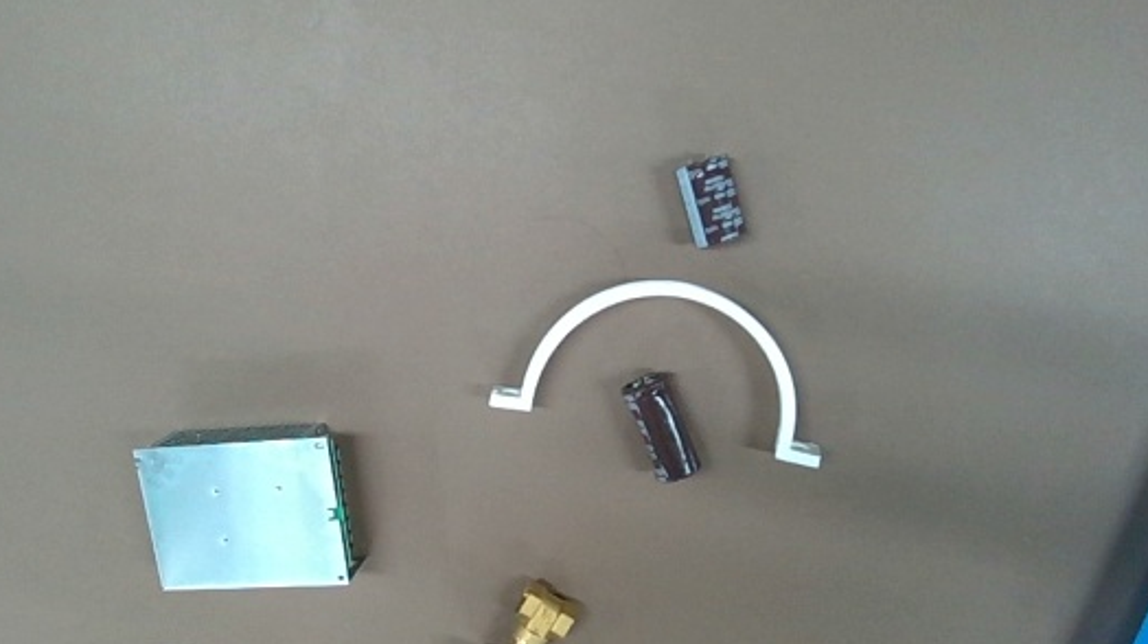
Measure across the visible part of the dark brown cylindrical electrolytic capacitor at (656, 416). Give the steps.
Real size ≈ 6.5 cm
Edges: (642, 378), (679, 479)
Size in the image = √((679 − 642)² + (479 − 378)²) = 108 px
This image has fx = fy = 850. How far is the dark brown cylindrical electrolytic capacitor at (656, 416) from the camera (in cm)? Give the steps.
Distance = focal length × real size ÷ size in the image = 850 × 6.5 ÷ 108 = 51.2 cm
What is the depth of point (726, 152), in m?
0.487
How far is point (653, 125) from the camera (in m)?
0.489
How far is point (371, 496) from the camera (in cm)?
56.4
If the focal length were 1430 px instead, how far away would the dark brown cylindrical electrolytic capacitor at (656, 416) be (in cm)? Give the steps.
Distance = focal length × real size ÷ size in the image = 1430 × 6.5 ÷ 108 = 86.1 cm
